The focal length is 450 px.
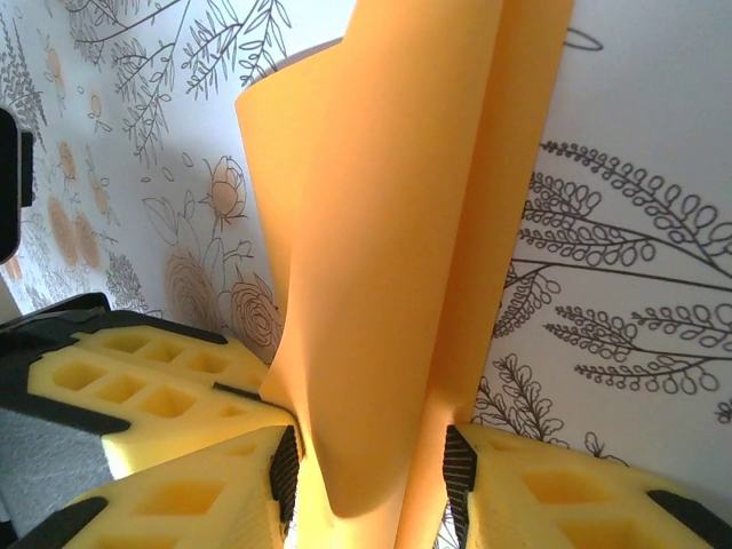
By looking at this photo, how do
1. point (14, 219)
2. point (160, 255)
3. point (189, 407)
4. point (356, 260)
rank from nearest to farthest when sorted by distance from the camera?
point (356, 260)
point (189, 407)
point (14, 219)
point (160, 255)

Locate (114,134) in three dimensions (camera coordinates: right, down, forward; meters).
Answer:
(-0.096, -0.053, 0.168)

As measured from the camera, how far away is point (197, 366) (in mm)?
122

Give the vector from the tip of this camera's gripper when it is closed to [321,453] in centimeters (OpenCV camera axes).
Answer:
(-1.2, 0.6, 1.0)

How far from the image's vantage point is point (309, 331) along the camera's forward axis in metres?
0.095

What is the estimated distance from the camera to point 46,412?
3.57 inches

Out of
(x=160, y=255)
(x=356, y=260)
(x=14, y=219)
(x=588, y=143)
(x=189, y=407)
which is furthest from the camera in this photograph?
(x=160, y=255)

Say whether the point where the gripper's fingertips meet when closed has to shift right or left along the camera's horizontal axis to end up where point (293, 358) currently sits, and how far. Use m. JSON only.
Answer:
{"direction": "left", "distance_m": 0.018}

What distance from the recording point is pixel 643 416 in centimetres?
6.6

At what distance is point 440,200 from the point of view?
7.4cm

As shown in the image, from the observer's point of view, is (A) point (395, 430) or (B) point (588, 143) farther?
(A) point (395, 430)

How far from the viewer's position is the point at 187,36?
0.392 feet

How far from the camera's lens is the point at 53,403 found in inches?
3.69

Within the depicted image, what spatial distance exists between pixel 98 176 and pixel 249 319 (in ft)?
0.366

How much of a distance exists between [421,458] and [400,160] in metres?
0.063

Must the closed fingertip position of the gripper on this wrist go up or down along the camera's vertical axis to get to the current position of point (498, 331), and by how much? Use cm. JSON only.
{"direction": "up", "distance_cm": 2.5}

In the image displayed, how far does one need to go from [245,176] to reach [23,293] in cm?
38.6

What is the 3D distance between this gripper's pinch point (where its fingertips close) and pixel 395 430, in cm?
0.5

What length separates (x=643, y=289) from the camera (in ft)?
0.203

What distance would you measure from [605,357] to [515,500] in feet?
0.083

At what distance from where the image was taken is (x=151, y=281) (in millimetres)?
182

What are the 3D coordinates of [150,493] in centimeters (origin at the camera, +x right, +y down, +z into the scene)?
(-3.2, 3.2, 6.5)

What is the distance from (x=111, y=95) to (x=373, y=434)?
15.2cm

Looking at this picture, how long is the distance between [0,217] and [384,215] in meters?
0.113

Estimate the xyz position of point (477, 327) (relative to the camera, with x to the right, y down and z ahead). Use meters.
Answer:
(0.020, 0.010, 0.081)

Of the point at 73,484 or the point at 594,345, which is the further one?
the point at 73,484

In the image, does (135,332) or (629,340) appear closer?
(629,340)
